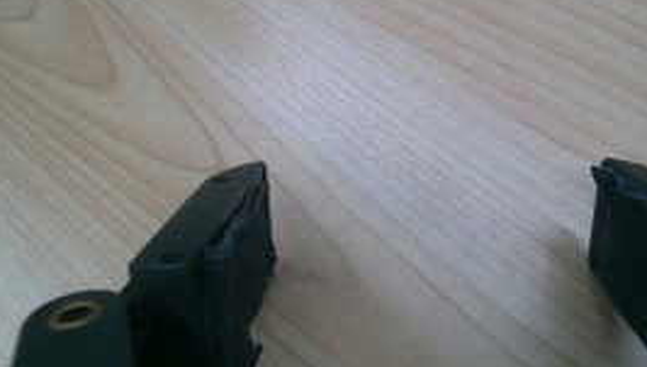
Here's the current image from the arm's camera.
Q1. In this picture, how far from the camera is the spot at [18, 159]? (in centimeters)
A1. Roughly 12.8 cm.

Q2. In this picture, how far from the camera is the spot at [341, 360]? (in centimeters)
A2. Roughly 9.9 cm.

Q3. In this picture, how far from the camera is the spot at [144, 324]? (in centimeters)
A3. Roughly 6.6 cm.

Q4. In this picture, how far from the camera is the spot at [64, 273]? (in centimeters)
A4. Roughly 11.4 cm.

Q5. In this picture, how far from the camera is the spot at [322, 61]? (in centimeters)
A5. Roughly 13.3 cm.

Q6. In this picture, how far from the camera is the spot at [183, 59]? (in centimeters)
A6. Roughly 13.8 cm.

